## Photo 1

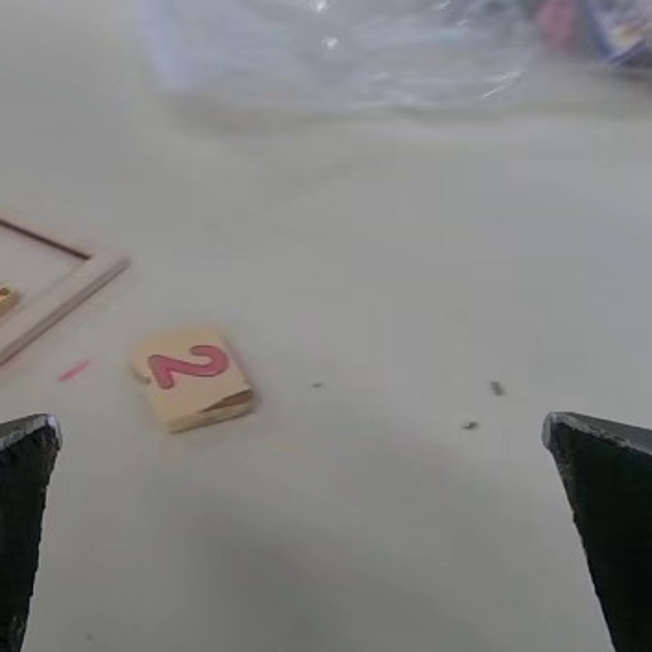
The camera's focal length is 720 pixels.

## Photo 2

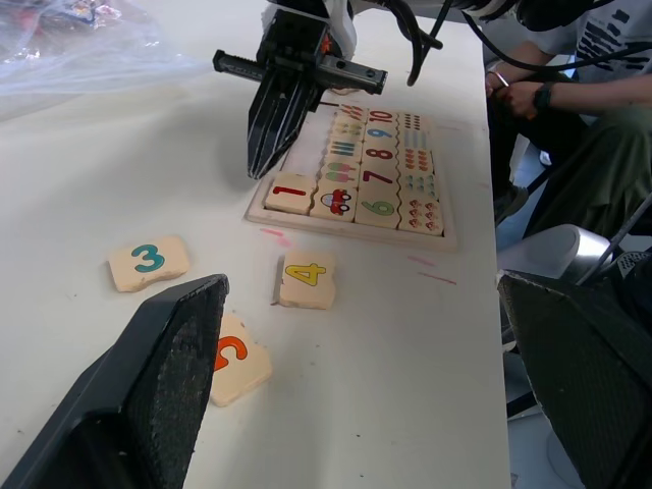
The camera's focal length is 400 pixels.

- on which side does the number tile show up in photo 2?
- Left.
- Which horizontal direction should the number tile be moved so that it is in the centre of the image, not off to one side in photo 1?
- Right.
